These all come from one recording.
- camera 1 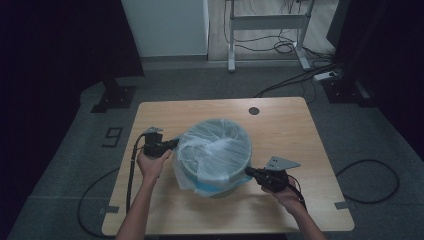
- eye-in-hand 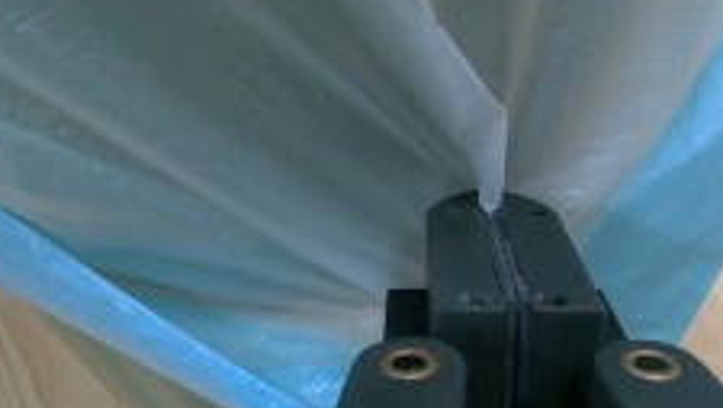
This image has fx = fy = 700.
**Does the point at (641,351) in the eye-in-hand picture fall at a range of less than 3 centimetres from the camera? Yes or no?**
No

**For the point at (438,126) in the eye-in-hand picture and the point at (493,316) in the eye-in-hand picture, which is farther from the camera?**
The point at (438,126) in the eye-in-hand picture

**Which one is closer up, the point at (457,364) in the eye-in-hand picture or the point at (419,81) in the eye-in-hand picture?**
The point at (457,364) in the eye-in-hand picture

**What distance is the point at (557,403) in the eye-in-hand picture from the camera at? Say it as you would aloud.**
Eight centimetres

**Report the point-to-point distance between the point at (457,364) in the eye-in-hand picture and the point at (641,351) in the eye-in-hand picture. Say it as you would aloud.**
Two centimetres

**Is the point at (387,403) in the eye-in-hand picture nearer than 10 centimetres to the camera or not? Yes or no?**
Yes

